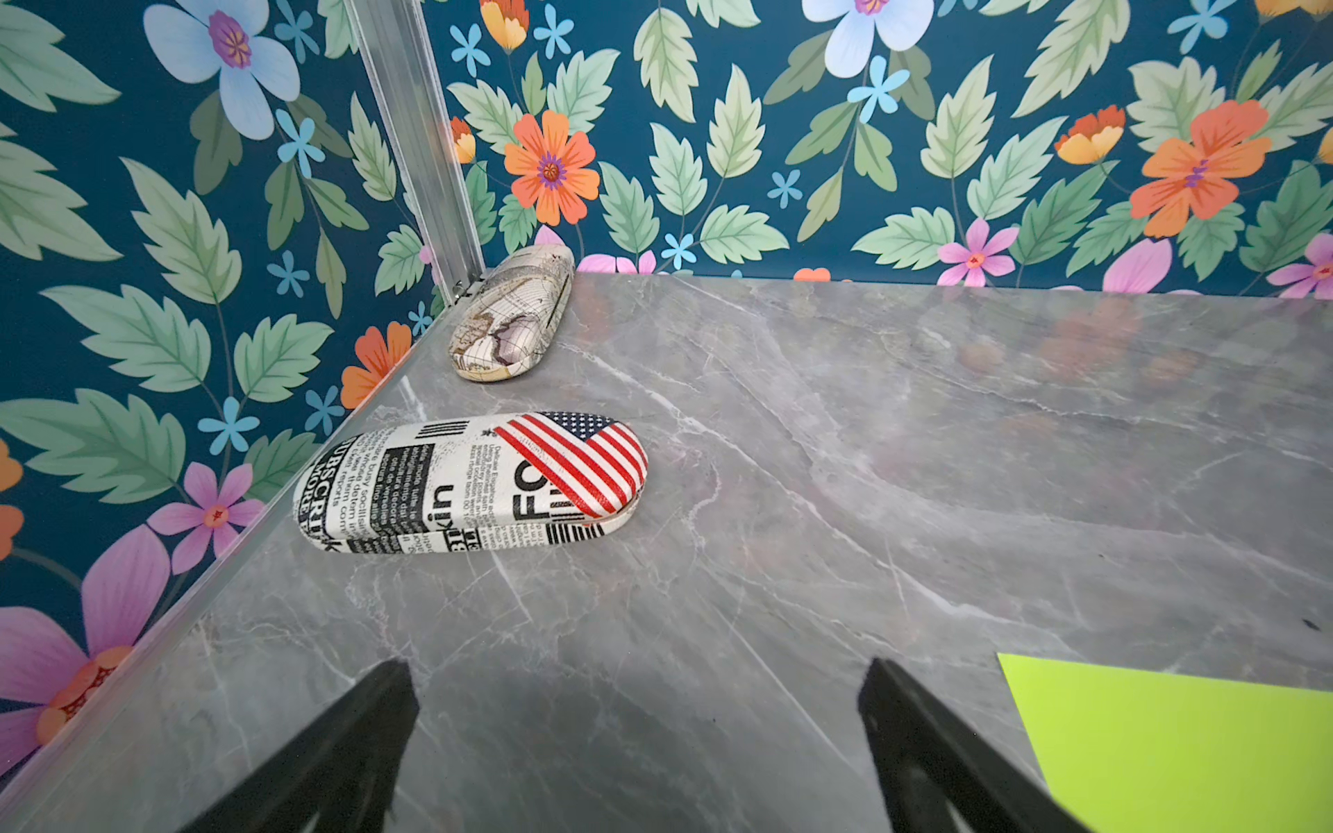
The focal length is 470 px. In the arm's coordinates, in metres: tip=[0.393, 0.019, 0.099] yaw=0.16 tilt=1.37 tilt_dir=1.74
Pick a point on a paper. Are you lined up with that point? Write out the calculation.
Paper: at (1163, 753)
Spot straight below the gripper: (655, 821)
Gap right in the picture ≈ 0.176 m
Gap up in the picture ≈ 0.015 m
Picture right, in the arm's axes = (cos(yaw), sin(yaw)) = (cos(0.16), sin(0.16)) = (0.987, 0.159)
Picture up, in the arm's axes = (-sin(yaw), cos(yaw)) = (-0.159, 0.987)
Move = gap right · picture right + gap up · picture up = 0.176 · (0.987, 0.159) + 0.015 · (-0.159, 0.987) = (0.171, 0.043) m
New position = tip + move = (0.393, 0.019) + (0.171, 0.043) = (0.564, 0.062) m
Distance to move = √(0.171² + 0.043²) = 0.176 m
Lined up (within 0.02 m)? 0.176 ≥ 0.02, so no
